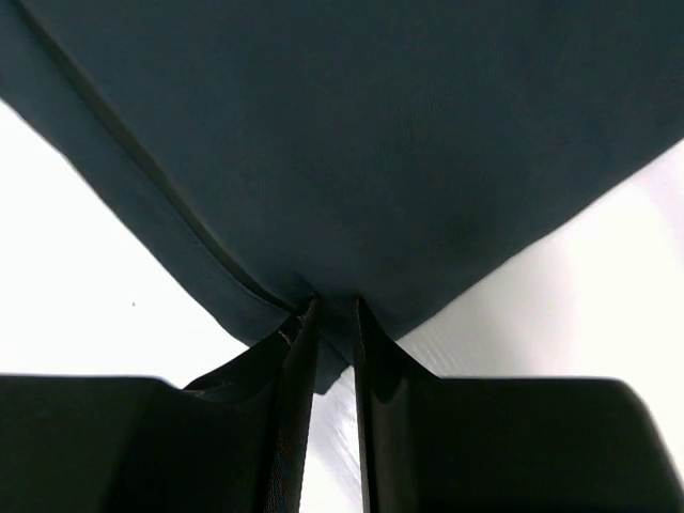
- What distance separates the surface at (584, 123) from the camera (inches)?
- I'd estimate 5.4 inches.
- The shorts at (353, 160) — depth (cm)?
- It's about 14.2 centimeters away.
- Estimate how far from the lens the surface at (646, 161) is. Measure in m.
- Looks like 0.142 meters.
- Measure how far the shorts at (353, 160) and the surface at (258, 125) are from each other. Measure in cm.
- 3.4 centimeters or so.
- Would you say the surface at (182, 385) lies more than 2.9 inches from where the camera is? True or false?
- true
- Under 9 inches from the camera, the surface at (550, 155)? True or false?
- true
